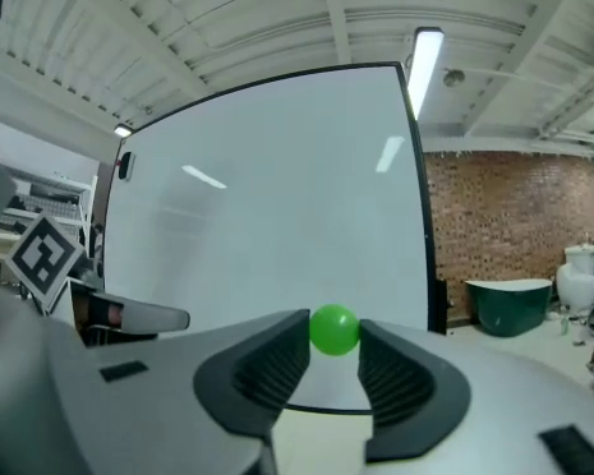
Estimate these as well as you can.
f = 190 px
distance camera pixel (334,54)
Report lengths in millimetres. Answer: Estimated at 1310 millimetres.
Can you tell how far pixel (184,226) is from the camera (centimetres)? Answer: It's roughly 53.4 centimetres from the lens.
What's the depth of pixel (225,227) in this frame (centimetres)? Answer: Somewhere near 48.7 centimetres.
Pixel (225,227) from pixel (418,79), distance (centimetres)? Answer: I get 175.8 centimetres.
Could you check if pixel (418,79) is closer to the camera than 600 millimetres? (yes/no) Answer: no
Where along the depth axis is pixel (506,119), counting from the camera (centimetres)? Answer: It's roughly 146.2 centimetres from the lens.
